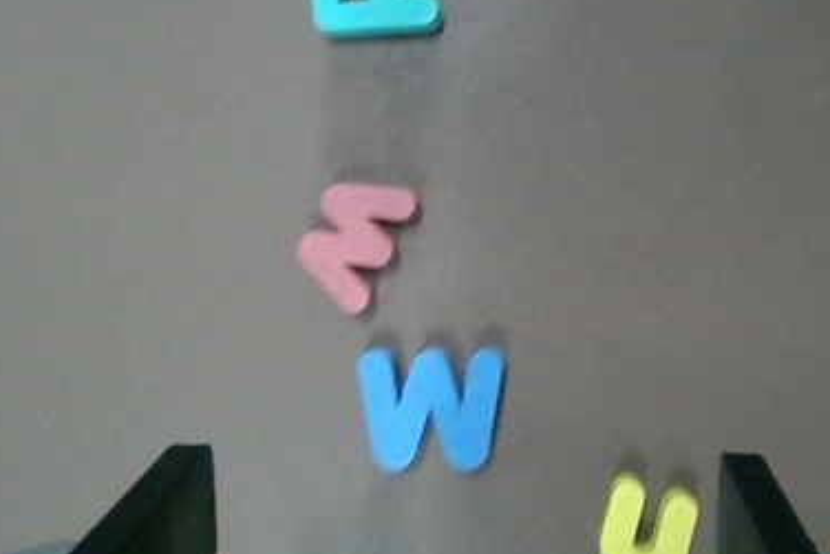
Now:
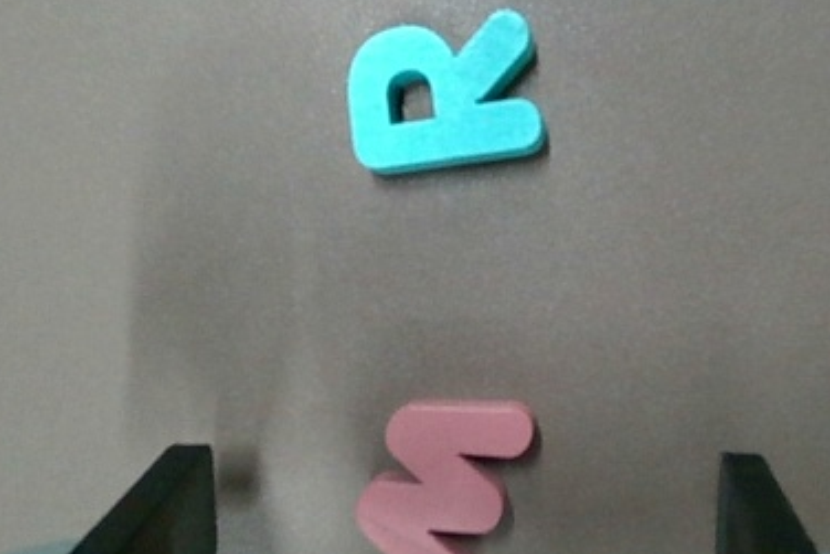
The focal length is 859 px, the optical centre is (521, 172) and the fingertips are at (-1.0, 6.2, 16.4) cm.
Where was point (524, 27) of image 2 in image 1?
out of view
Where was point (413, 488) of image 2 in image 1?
[336, 238]
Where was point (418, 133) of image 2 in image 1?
[356, 10]
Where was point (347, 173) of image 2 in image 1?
[308, 32]
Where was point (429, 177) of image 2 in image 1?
[362, 41]
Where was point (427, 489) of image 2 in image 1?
[345, 239]
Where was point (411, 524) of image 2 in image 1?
[332, 259]
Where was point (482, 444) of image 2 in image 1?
[383, 211]
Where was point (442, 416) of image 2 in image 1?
[358, 193]
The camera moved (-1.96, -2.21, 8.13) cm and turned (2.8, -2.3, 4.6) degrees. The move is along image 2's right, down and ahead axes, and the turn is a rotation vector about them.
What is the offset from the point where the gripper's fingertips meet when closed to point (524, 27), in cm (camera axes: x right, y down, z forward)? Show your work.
Same point in image 1: out of view, so can't triangulate
Depth by eye ≈ 15.2 cm
Right of the camera = (x − centre x) × depth ÷ focal length = (524 − 521) × 15.2 ÷ 859 = 0.1 cm
Down from the camera = (y − centre y) × depth ÷ focal length = (27 − 172) × 15.2 ÷ 859 = -2.6 cm
Offset = (right, down, depth) − fingertips = (0.1, -2.6, 15.2) − (-1.0, 6.2, 16.4) = (1.1, -8.8, -1.2) cm
Between the fingers? no
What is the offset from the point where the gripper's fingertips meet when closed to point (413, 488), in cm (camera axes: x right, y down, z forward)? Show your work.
Same point in image 1: (336, 238)
Lens distortion: small
With the camera's turn undone = (336, 238) rotated by (-2.8, 2.3, -4.6) degrees = (378, 293)
Parallax in y = 293 − 488 = -195 px
Pixels from centre = 293 − 172 = 121 px
Depth = (focal length × move down − pixels from centre × move ahead) ÷ parallax = (859 × (-2.21) − 121 × 8.13) ÷ (-195) = (-1898.39 − 983.73) ÷ (-195) = -2882.12 ÷ (-195) = 14.8 cm
Right of the camera = (x − centre x) × depth ÷ focal length = (413 − 521) × 14.8 ÷ 859 = -1.9 cm
Down from the camera = (y − centre y) × depth ÷ focal length = (488 − 172) × 14.8 ÷ 859 = 5.4 cm
Offset = (right, down, depth) − fingertips = (-1.9, 5.4, 14.8) − (-1.0, 6.2, 16.4) = (-0.9, -0.8, -1.6) cm
Between the fingers? yes
